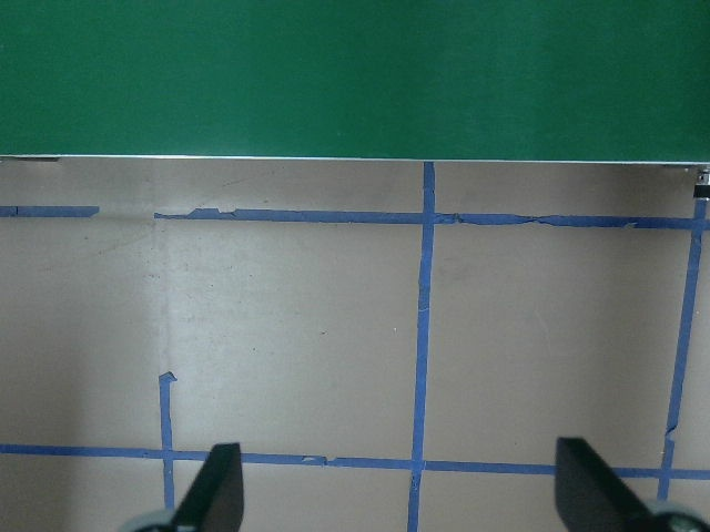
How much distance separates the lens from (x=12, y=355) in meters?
0.50

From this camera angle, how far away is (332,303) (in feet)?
1.57

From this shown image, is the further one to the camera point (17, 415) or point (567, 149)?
point (17, 415)

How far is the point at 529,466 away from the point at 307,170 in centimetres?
35.4

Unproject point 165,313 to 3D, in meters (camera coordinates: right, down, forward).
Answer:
(-0.184, 0.046, 0.487)

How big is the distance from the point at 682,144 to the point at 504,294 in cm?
18.3

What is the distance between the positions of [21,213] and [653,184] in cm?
57.6

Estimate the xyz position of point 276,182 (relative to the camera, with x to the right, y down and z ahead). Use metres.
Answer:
(-0.075, -0.075, 0.463)

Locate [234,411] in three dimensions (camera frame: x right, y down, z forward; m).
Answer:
(-0.122, 0.143, 0.501)

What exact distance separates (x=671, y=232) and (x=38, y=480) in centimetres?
66.0

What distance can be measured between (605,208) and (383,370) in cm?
24.9

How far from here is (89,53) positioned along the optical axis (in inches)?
14.89

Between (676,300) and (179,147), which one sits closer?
(179,147)

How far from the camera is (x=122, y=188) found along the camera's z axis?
1.540 feet

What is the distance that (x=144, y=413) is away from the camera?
1.657 feet

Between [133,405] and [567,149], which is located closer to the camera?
[567,149]

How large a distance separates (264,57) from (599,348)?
386 mm

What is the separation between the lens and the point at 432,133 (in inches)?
14.92

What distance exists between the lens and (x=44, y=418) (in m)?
0.51

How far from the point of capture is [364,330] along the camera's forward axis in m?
0.48

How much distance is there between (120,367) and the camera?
498mm
